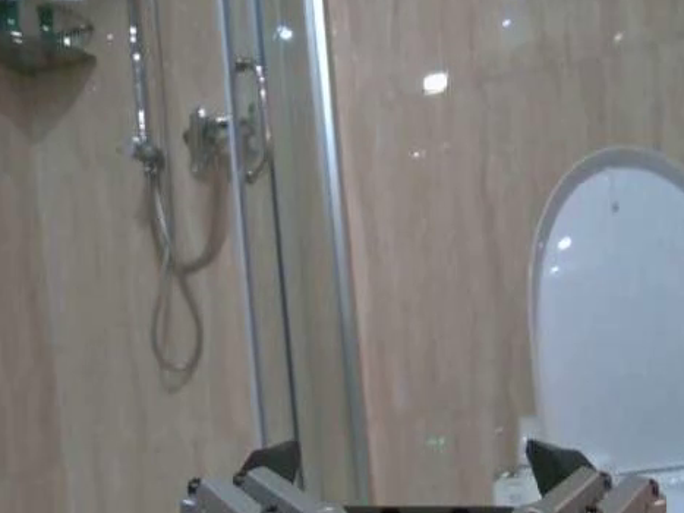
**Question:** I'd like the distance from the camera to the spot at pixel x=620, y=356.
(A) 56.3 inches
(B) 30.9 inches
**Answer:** B

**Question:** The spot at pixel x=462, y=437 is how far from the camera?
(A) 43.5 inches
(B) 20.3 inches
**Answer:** A

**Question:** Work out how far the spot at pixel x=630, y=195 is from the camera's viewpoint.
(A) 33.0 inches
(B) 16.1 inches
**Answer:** A

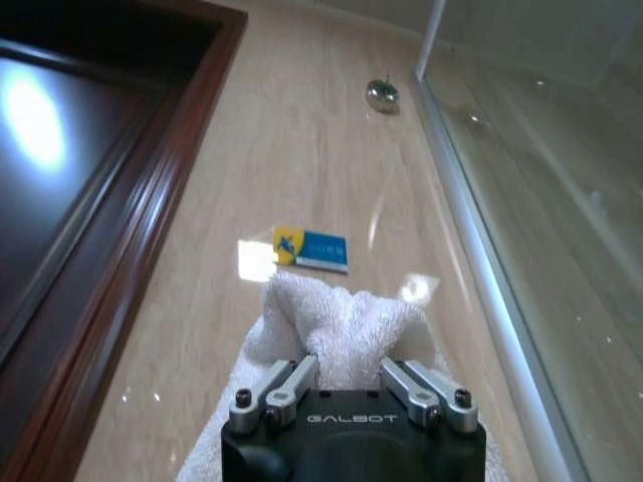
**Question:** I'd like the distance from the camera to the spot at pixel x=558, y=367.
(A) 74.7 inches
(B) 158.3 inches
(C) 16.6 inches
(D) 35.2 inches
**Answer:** C

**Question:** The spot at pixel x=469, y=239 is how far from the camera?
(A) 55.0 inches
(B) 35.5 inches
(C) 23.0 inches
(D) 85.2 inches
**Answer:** C

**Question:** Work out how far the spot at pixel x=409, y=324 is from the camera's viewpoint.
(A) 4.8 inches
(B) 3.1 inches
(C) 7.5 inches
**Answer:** C

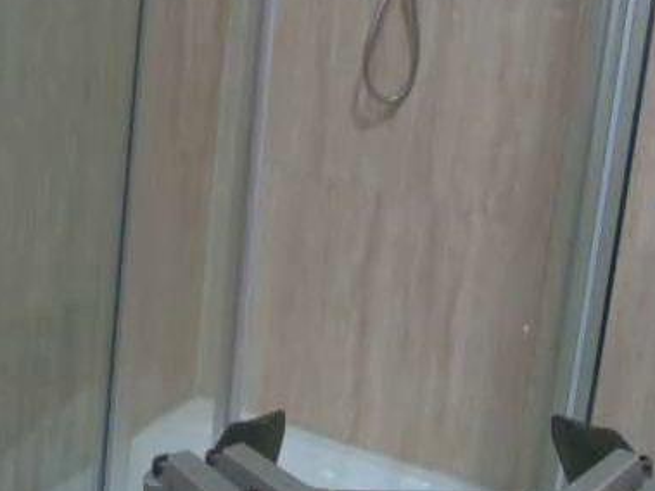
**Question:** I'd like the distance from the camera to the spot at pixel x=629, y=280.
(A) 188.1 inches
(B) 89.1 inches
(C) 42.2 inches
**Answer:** C

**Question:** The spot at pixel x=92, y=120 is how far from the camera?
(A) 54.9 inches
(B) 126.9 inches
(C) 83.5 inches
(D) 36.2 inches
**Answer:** D

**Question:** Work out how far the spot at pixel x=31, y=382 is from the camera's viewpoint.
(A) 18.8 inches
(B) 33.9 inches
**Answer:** B

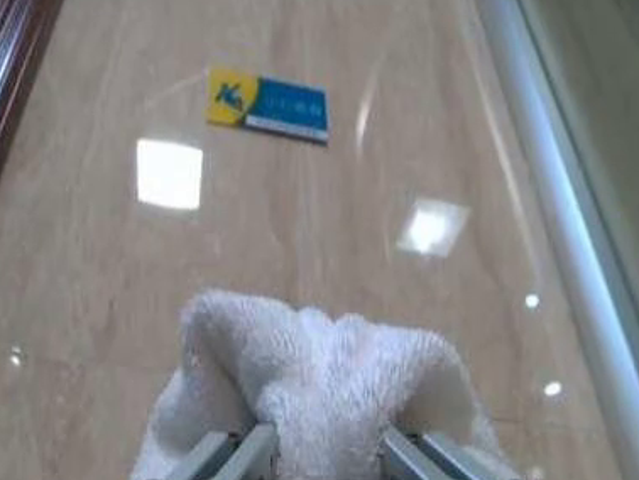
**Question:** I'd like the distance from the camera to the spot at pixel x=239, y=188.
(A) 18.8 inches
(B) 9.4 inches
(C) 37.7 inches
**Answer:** A

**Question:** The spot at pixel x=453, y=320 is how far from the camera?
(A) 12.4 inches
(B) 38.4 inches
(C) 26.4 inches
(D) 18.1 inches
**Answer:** D

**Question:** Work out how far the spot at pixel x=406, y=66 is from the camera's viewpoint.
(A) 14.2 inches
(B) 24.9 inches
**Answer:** B

